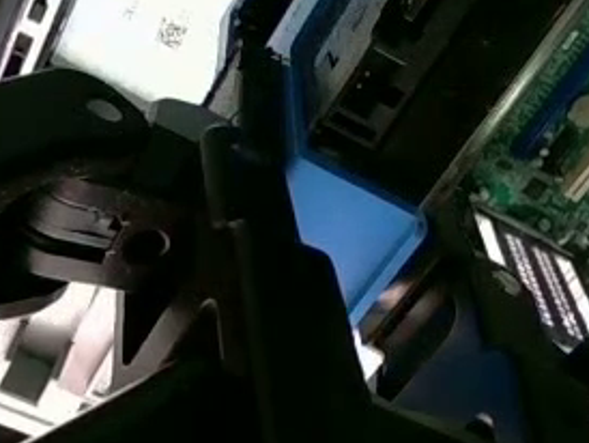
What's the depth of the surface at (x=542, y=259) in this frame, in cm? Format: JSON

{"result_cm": 50.4}

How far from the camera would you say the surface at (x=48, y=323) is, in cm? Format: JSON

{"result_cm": 58.0}

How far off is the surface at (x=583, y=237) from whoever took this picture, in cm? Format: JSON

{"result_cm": 52.3}

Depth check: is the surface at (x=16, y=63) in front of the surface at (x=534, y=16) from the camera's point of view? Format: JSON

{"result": false}

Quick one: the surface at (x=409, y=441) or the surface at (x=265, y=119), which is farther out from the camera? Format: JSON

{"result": "surface at (x=265, y=119)"}

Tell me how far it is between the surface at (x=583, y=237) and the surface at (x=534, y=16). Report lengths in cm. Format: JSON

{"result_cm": 42.9}

